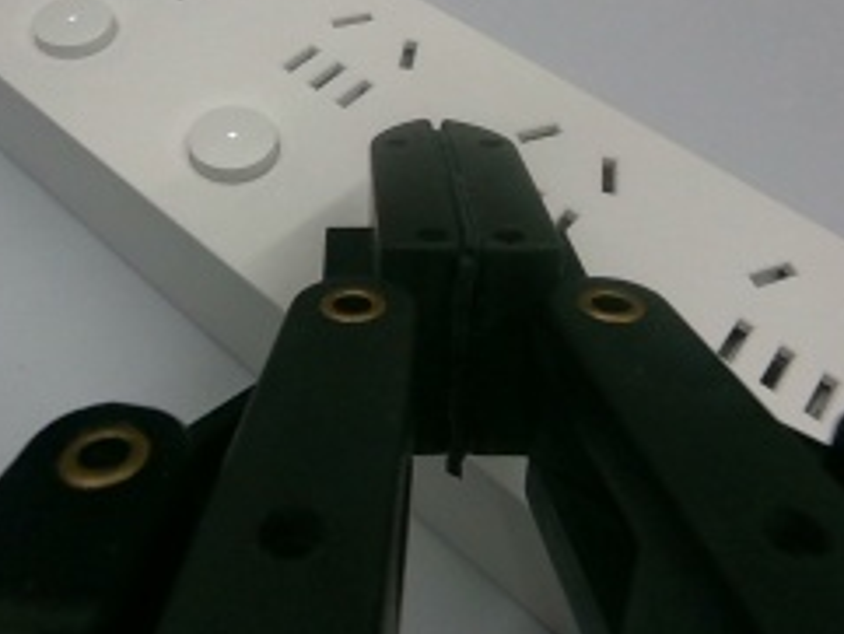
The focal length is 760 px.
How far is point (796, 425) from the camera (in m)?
0.10
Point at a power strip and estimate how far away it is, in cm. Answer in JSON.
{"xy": [194, 61], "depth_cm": 13.7}
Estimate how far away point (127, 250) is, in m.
0.14
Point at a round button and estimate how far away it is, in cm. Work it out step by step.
Position in the image: (236, 134)
Edges: (187, 145), (278, 145)
Size in pixels = 278 - 187 = 91 px
Real size: about 1.5 cm
Distance = focal length * real size / size in pixels = 760 * 1.5 / 91 = 12.5 cm
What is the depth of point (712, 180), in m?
0.13
